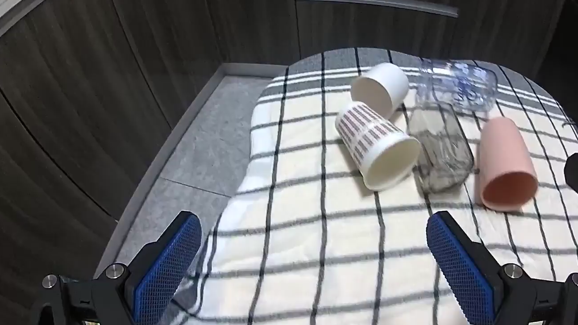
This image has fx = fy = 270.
sensor-to-pink cup seen at (513, 160) distance ... 23 cm
sensor-to-checked cloth distance ... 23 cm
sensor-to-white paper cup seen at (384, 153) distance ... 26 cm
length estimate for the white paper cup seen at (384, 153) ... 10 cm
